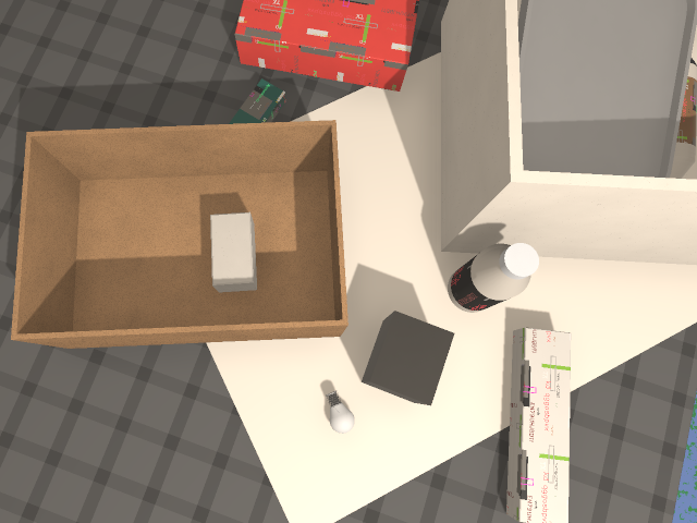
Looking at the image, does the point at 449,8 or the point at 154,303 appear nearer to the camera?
the point at 154,303

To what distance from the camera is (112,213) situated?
2.013 ft

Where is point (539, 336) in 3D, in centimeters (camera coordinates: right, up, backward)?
(19.9, -7.8, -58.5)

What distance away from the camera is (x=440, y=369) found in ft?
1.71

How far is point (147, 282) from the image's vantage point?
59.9 cm

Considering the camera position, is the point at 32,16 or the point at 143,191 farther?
the point at 32,16

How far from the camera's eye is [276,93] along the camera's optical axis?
0.64m

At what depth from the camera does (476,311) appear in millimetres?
611

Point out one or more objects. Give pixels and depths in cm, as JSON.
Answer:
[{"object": "bottle", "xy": [492, 277], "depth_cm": 50.7}, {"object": "bulb", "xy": [340, 414], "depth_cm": 56.3}, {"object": "box", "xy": [539, 427], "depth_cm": 56.4}, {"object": "block", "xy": [408, 359], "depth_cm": 52.2}]

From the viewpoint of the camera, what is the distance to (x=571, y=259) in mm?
645

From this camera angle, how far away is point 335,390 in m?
0.59

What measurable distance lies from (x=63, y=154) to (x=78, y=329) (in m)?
0.19

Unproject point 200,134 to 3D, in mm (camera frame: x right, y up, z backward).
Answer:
(-146, 125, -529)

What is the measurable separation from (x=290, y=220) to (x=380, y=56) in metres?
0.21

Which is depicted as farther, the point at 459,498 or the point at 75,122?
the point at 75,122

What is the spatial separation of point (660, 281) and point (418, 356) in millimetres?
321

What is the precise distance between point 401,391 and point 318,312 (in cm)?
14.0

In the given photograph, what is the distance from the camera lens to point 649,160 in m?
0.58
